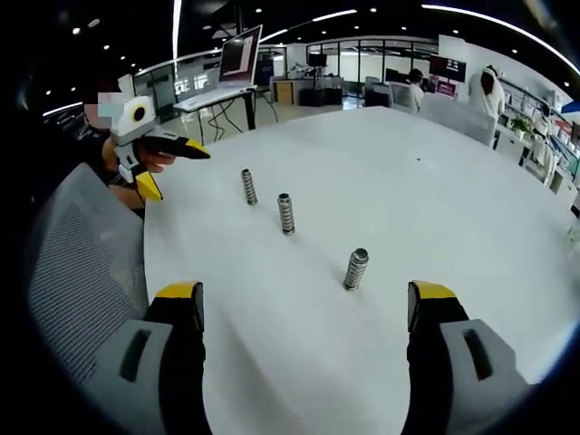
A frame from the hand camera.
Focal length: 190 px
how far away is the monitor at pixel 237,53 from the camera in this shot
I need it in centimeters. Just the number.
57.2
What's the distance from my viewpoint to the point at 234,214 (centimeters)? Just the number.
29.4
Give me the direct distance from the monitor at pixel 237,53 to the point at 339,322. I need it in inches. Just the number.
35.5
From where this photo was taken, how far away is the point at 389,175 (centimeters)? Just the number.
38.1
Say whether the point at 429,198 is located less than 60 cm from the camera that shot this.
Yes
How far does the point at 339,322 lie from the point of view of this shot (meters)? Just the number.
0.154
